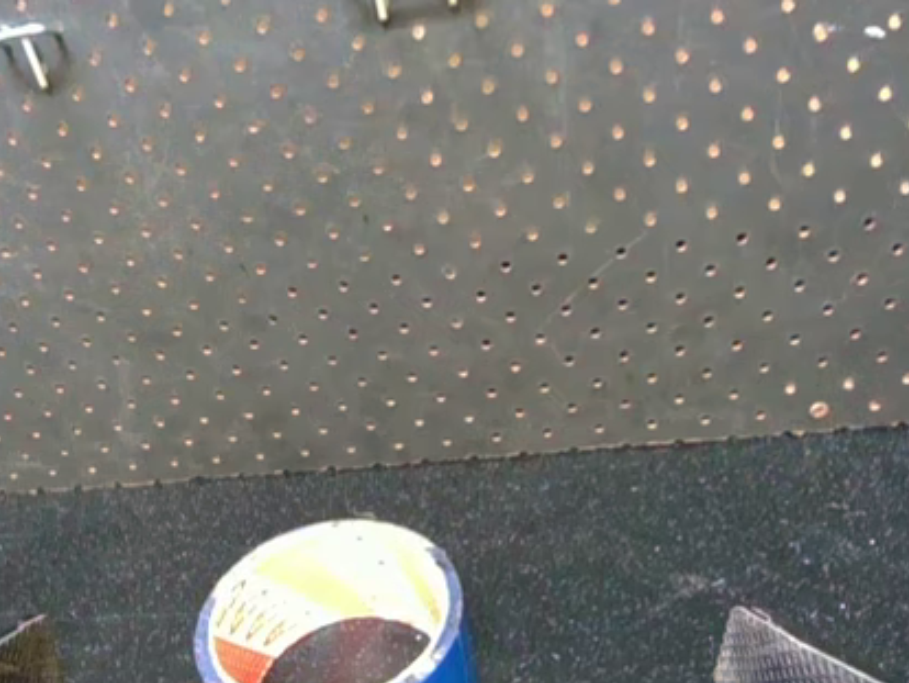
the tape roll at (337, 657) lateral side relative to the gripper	left
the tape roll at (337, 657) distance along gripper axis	132mm
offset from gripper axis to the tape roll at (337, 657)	left: 24mm and down: 153mm
